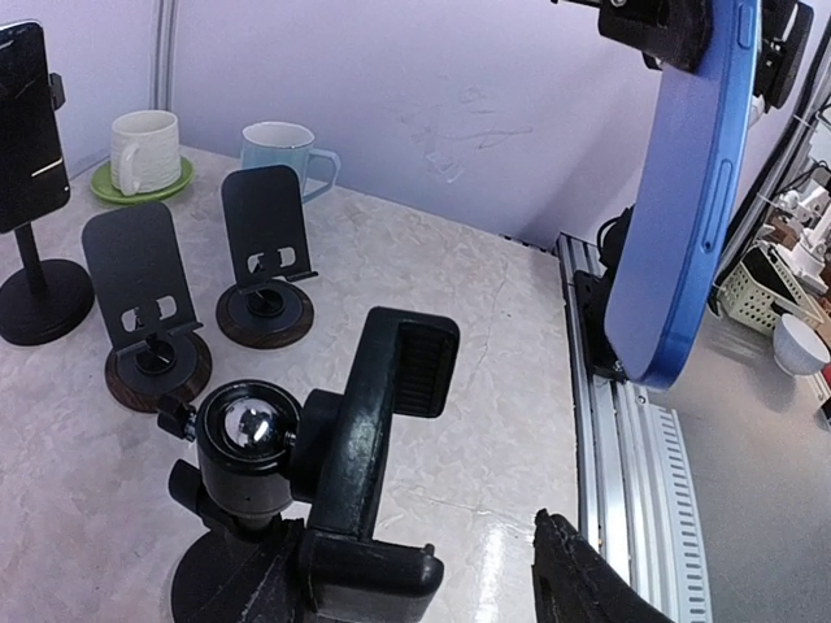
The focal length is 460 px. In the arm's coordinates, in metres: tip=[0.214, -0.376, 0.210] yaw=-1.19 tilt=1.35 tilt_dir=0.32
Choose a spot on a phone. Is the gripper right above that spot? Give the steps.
Phone: at (662, 286)
Spot straight below the gripper: below the image
Gap right in the image ≈ 0.042 m
Gap up in the image ≈ 0.032 m
Image right, in the arm's axes = (cos(yaw), sin(yaw)) = (cos(-1.19), sin(-1.19)) = (0.372, -0.928)
Image up, in the arm's axes = (-sin(yaw), cos(yaw)) = (0.928, 0.372)
Move = gap right · image right + gap up · image up = 0.042 · (0.372, -0.928) + 0.032 · (0.928, 0.372) = (0.045, -0.027) m
Goal = tip + move = (0.214, -0.376) + (0.045, -0.027) = (0.259, -0.403) m
Length of the move = √(0.045² + (-0.027)²) = 0.052 m
Lined up (within 0.02 m)? 0.052 ≥ 0.02, so no
